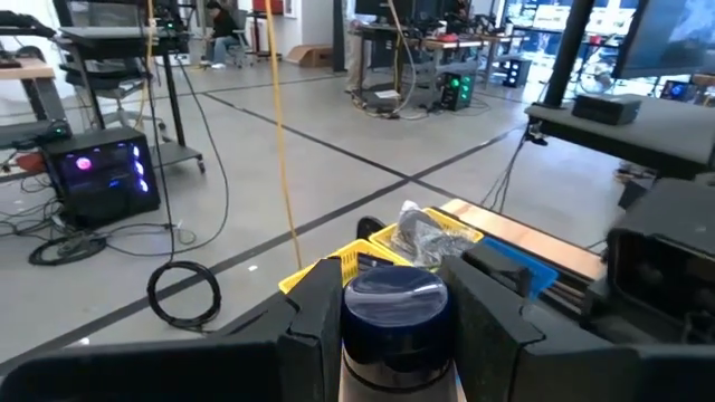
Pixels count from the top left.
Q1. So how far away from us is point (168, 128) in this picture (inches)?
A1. 123.6 in, roughly.

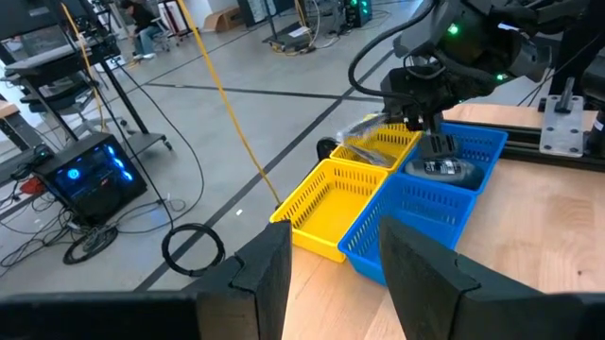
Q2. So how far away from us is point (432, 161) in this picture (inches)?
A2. 17.1 in, roughly.

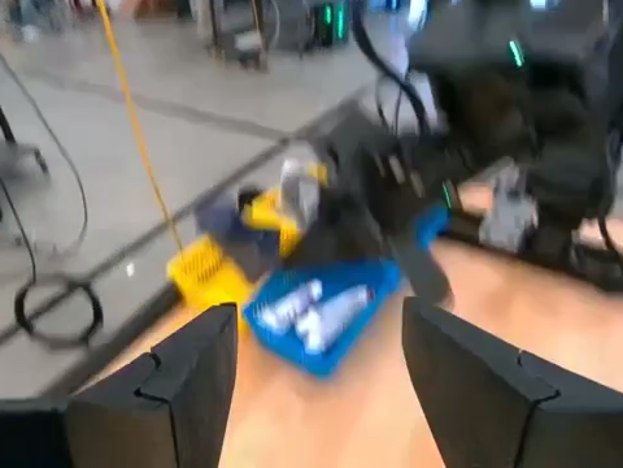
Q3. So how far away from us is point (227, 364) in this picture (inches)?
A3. 3.5 in, roughly.

